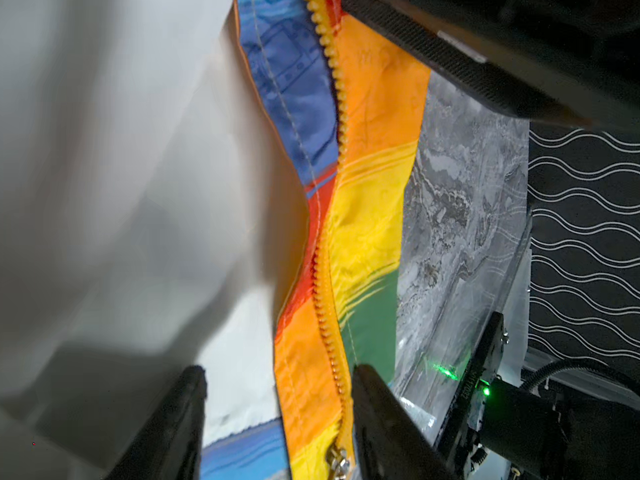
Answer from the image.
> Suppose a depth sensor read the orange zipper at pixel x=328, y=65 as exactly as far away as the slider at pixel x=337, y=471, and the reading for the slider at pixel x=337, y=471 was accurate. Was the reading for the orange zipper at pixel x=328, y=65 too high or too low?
Too high.
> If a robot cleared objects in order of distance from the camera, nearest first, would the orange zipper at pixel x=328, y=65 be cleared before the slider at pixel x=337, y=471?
Yes.
